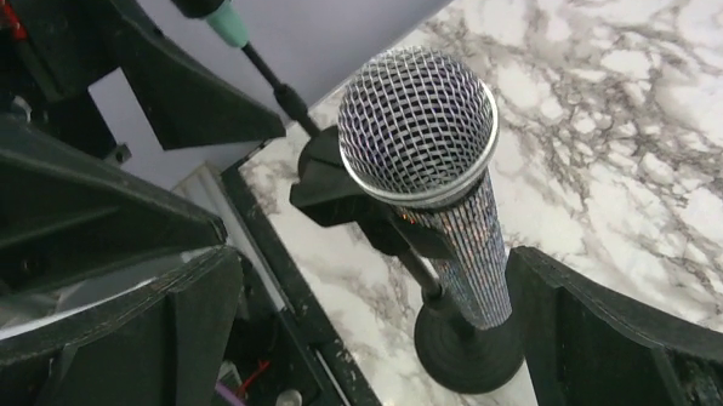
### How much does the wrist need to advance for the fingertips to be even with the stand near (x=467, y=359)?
90 mm.

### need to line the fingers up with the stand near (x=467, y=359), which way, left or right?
Right.

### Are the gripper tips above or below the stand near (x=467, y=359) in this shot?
Above.

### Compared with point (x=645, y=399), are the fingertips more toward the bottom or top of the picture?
Top.

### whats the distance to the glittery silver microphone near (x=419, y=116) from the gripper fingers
47 mm.

